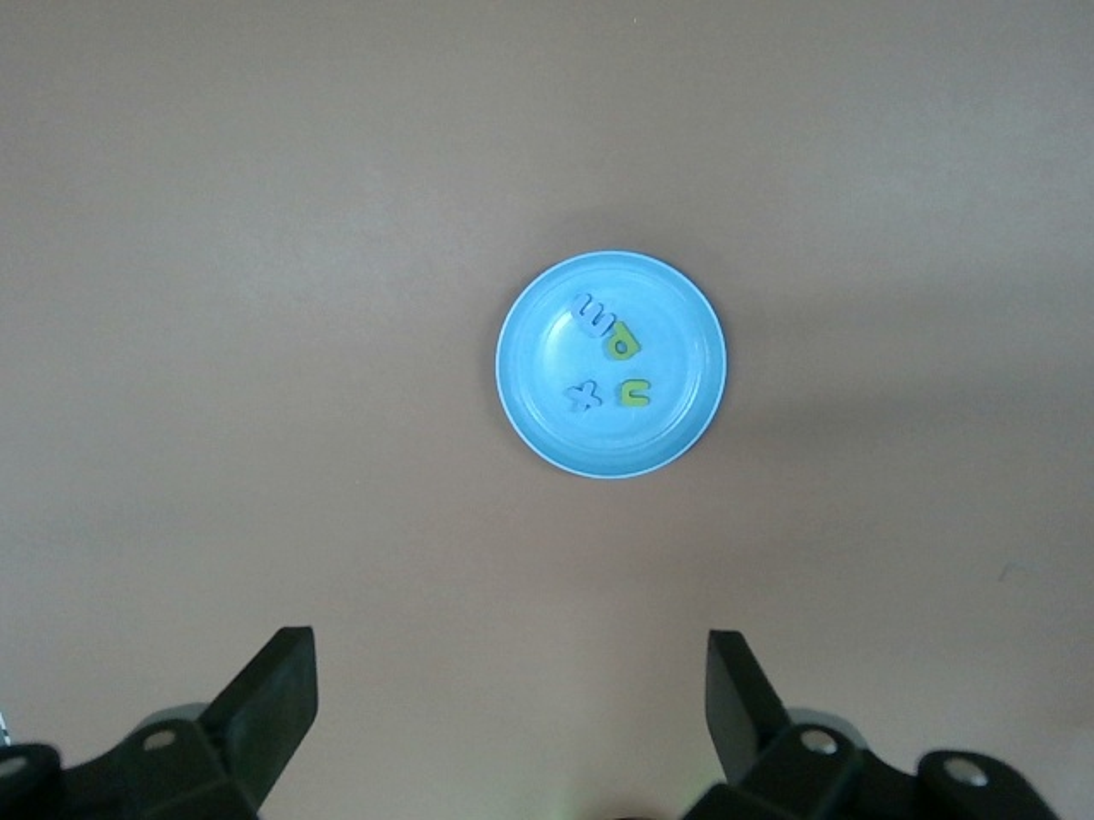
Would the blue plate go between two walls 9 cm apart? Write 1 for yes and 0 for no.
0
